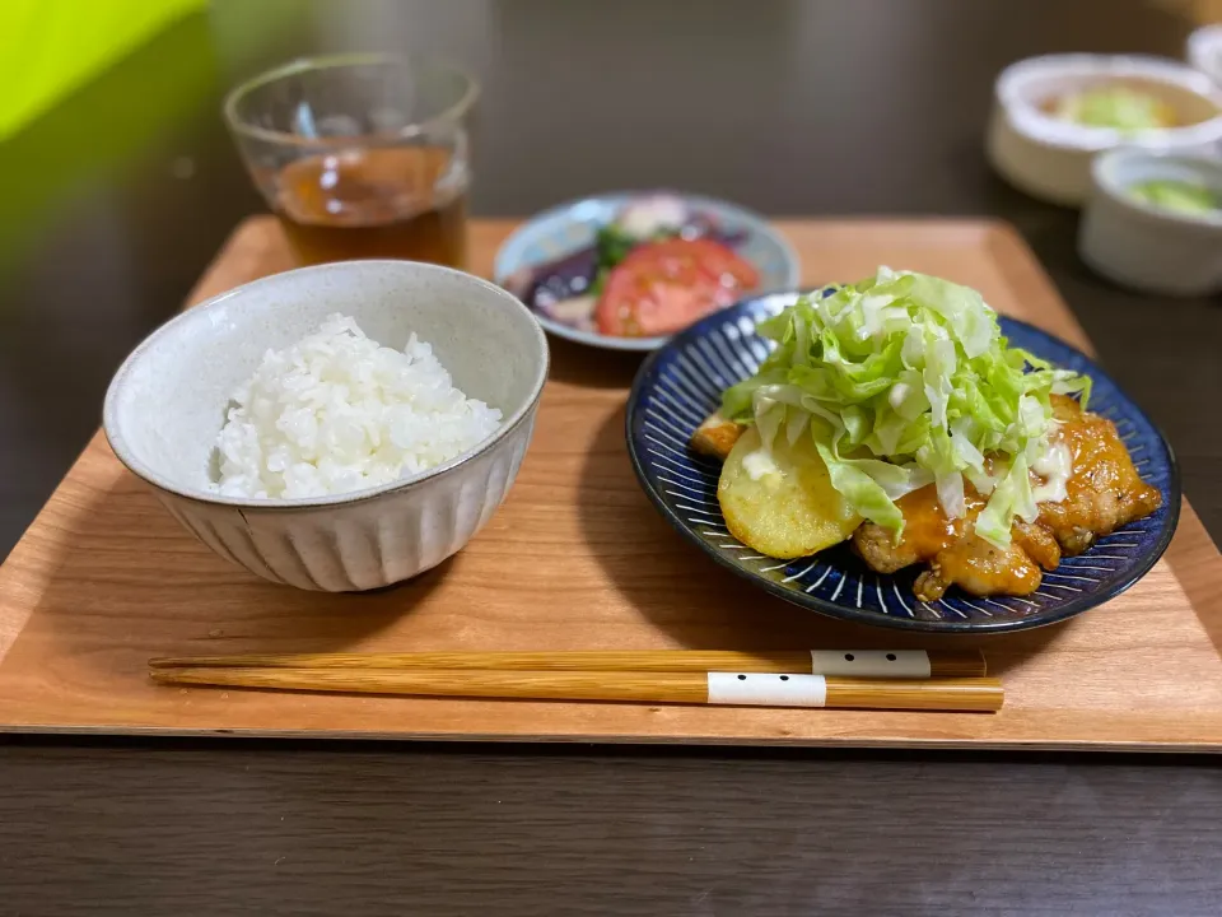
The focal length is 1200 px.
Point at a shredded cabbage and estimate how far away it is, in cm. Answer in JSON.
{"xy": [908, 398], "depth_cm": 35.7}
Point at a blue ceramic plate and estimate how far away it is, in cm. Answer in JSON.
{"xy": [838, 568], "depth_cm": 35.3}
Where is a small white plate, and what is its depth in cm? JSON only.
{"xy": [602, 212], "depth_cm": 55.3}
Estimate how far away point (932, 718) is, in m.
0.326
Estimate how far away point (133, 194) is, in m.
0.630
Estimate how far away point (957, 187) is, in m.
0.641
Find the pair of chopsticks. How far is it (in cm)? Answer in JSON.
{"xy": [620, 675], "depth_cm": 33.0}
